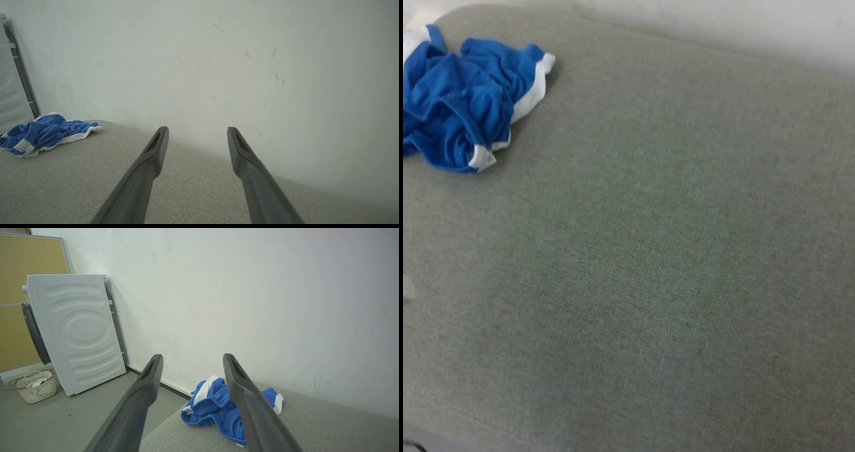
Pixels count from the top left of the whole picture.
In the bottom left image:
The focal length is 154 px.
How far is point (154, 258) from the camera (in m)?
0.757
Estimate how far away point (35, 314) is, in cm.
80.7
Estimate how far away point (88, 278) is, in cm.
100.2
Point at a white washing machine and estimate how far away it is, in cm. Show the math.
Position in the image: (74, 334)
Opposite edges: (61, 274), (103, 382)
Size in pixels = √((103 - 61)² + (382 - 274)²) = 116 px
Physical size ≈ 77.7 cm
Distance = focal length × physical size / size in pixels = 154 × 77.7 / 116 = 103.2 cm
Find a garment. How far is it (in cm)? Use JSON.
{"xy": [214, 408], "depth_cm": 34.3}
